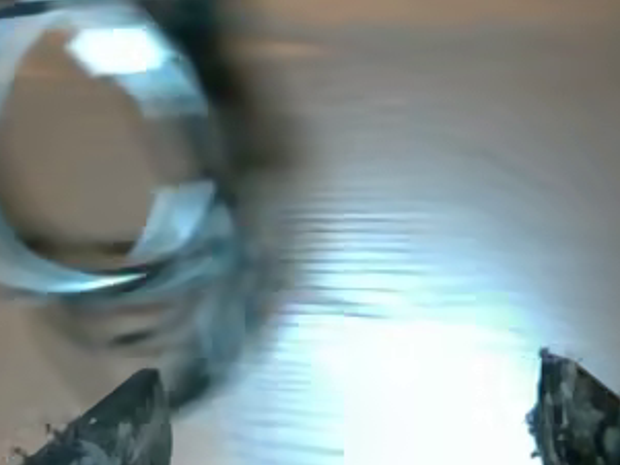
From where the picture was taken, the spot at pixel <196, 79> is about 23.7 cm away.
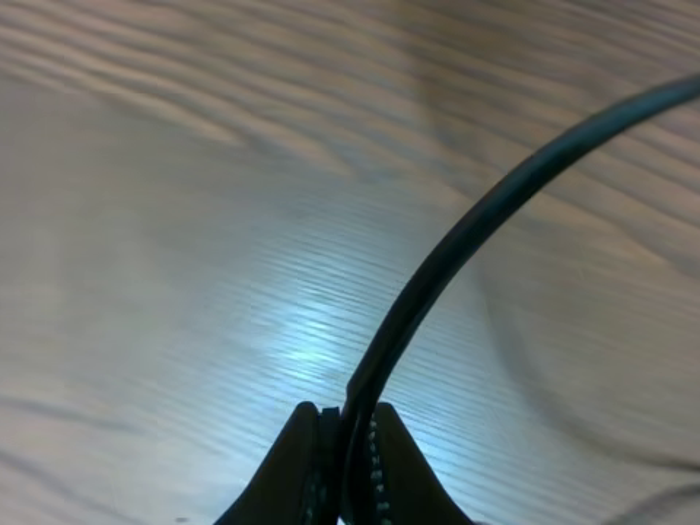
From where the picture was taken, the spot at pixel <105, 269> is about 26.6 cm away.
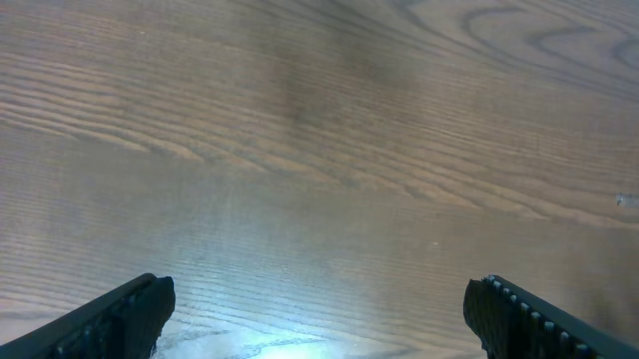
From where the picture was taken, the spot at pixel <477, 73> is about 43.0 cm away.
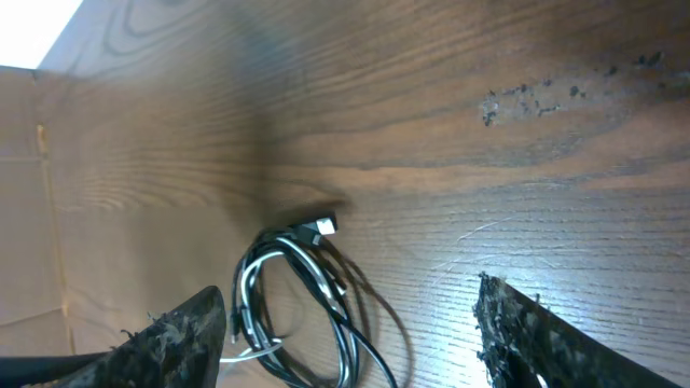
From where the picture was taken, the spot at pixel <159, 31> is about 41.0 cm away.
